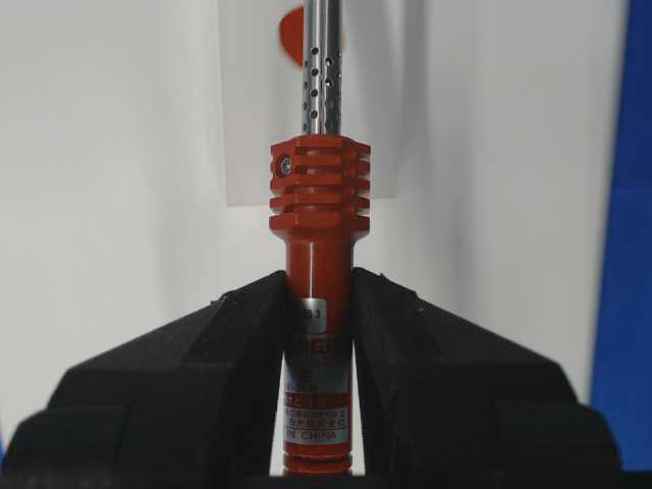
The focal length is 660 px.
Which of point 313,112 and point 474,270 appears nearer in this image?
point 313,112

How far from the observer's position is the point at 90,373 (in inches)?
3.16

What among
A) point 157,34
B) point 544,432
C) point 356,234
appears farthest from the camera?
point 157,34

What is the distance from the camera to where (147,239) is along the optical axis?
0.227 metres

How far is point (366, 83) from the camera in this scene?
0.215 meters

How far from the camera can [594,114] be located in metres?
0.239

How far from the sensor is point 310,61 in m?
0.156

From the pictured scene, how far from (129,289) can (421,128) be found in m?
0.116

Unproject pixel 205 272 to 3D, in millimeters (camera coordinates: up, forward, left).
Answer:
(-7, 233, 41)

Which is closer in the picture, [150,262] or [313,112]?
[313,112]

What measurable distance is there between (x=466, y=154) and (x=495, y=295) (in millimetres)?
56

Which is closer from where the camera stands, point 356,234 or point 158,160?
point 356,234

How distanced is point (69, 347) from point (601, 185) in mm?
202

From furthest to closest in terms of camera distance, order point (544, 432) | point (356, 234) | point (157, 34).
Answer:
1. point (157, 34)
2. point (356, 234)
3. point (544, 432)

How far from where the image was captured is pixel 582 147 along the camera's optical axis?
0.791 feet

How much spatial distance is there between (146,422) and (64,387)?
1.2cm

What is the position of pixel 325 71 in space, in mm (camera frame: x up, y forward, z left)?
(43, 155, -1)

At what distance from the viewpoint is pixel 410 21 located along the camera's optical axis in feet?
0.710

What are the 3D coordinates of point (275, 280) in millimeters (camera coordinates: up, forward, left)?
(-6, 144, 10)

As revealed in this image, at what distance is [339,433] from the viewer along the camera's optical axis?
15.0cm

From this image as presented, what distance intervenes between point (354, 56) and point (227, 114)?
1.75 inches

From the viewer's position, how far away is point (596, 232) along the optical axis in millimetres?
251

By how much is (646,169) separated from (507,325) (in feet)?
0.258
